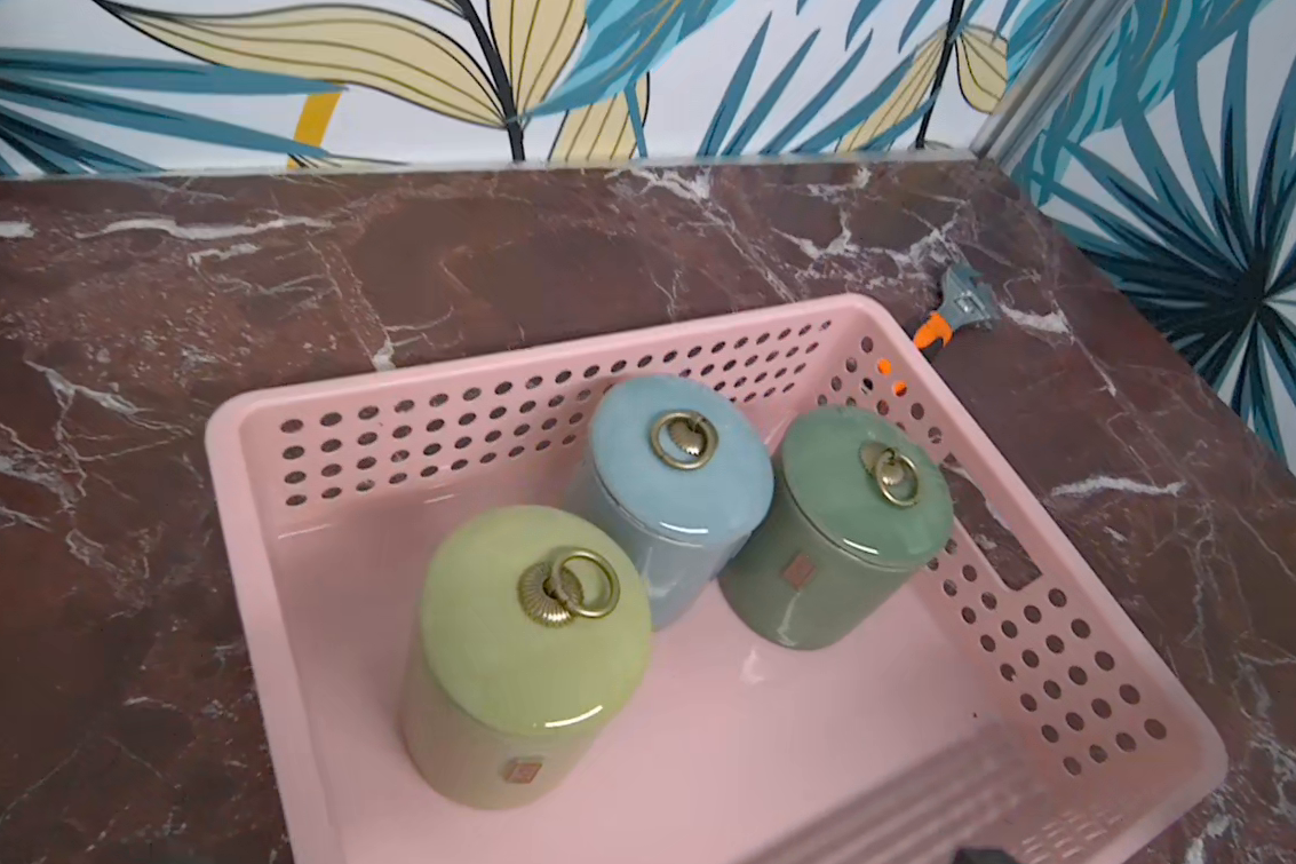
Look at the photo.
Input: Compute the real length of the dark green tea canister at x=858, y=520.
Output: 4.3in
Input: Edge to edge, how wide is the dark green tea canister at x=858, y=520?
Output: 2.7in
